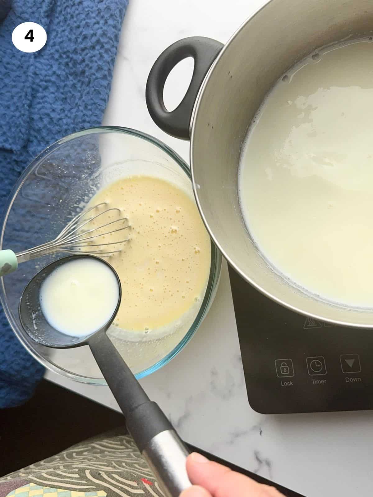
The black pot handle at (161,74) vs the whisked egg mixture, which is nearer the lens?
The black pot handle.
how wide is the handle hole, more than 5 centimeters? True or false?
False.
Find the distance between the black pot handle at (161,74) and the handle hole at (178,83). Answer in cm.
11 centimeters.
